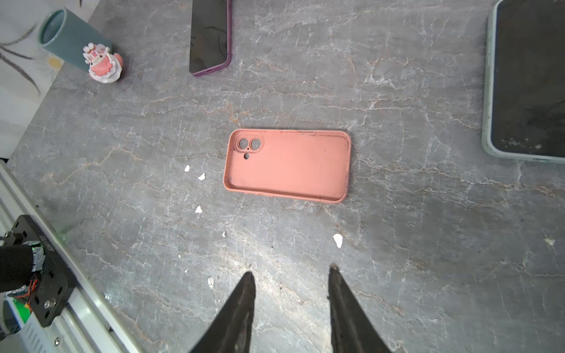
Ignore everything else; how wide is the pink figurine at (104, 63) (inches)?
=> 2.5 in or so.
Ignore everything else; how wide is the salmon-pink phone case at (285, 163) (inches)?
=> 3.0 in or so.
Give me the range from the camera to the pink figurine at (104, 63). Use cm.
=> Estimated at 34.4 cm.
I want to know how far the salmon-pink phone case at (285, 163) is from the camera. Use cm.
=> The camera is 23.7 cm from the salmon-pink phone case at (285, 163).
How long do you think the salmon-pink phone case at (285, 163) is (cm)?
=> Roughly 15.2 cm.
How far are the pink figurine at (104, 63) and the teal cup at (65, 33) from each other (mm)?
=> Roughly 65 mm in a straight line.
